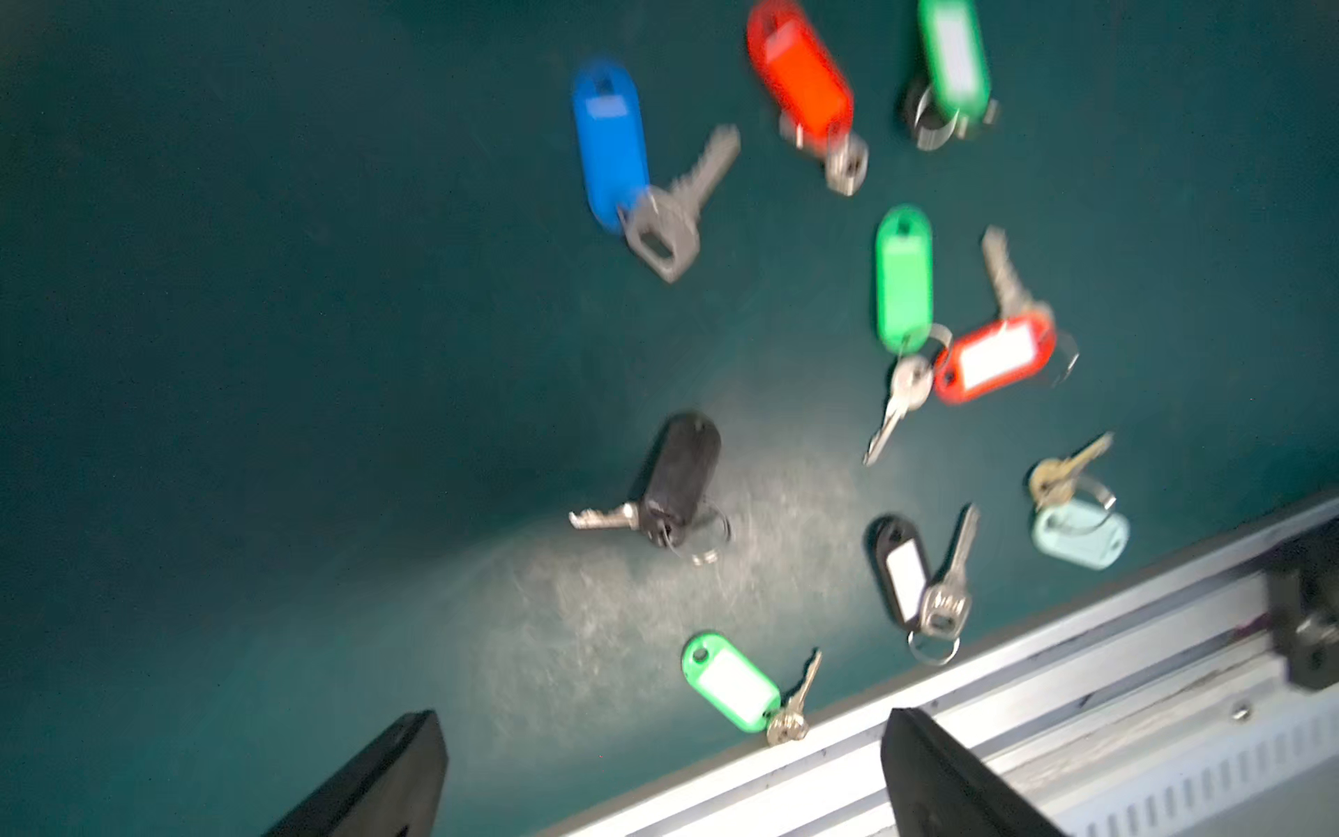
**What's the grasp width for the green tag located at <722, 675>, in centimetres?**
2.2 cm

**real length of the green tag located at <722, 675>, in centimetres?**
4.8 cm

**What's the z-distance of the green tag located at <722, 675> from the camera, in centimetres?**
19.2 cm

